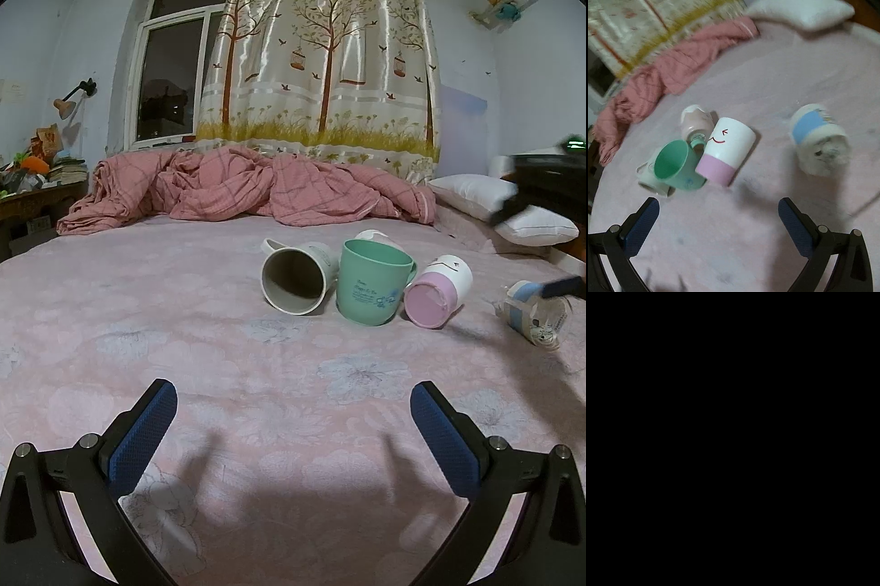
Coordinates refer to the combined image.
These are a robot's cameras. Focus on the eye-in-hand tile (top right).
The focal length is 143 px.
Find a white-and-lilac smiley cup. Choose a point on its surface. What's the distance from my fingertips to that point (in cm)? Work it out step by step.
Where the fingertips would meet: at (720, 195), depth ~ 12.9 cm
White-and-lilac smiley cup: at (726, 151), depth ~ 21.7 cm
Ahead = object depth - fingertip depth = 21.7 - 12.9 = 8.8 cm
Right of the fingertips ~ 0.9 cm
Down from the fingertips ~ -4.5 cm
Distance = sqrt(ahead**2 + right**2 + down**2) = sqrt(8.8**2 + 0.9**2 + (-4.5)**2) = 9.9 cm
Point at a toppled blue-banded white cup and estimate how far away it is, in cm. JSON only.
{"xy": [819, 143], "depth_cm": 12.2}
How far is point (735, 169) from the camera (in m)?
0.236
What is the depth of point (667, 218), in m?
0.274
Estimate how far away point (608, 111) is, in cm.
79.1
